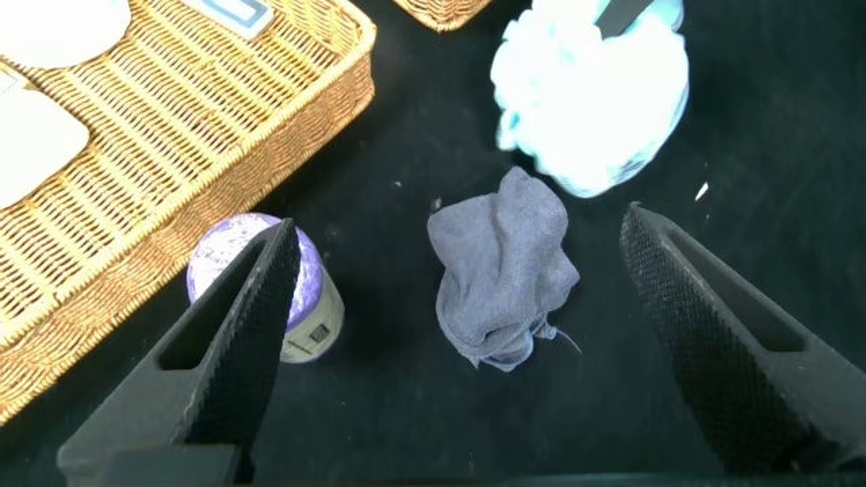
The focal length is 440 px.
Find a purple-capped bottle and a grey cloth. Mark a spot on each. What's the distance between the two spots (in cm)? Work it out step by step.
Purple-capped bottle: pixel (317, 311), depth ≈ 22.0 cm
Grey cloth: pixel (497, 232), depth ≈ 28.7 cm
Difference in the image plane ≈ 11.0 cm
Depth difference = 28.7 - 22.0 = 6.7 cm
Straight-line distance = √(difference in the image plane² + depth difference²) = √(11.0² + 6.7²) = 12.9 cm
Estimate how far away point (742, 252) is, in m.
0.357
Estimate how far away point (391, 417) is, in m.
0.287
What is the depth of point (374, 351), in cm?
30.0
